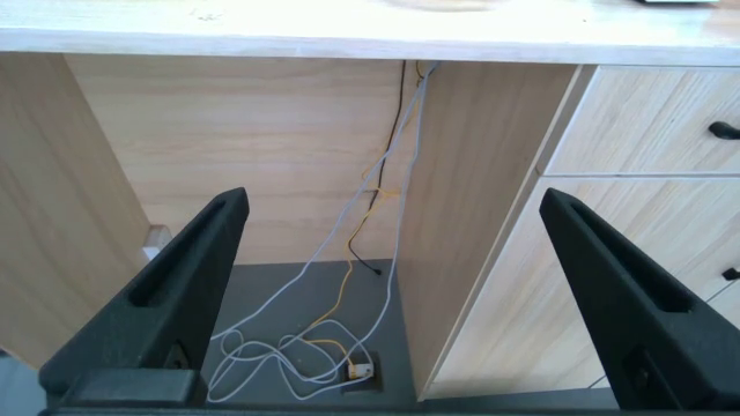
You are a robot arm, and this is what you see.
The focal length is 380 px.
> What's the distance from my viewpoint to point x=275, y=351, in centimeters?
110.2 centimeters.
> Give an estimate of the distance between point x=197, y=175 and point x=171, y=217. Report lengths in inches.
7.6 inches.
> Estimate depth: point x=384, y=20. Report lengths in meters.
0.333 meters.
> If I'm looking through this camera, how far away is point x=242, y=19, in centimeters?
31.5 centimeters.
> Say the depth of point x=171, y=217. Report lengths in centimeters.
110.6 centimeters.
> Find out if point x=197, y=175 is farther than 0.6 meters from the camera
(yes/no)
Yes.
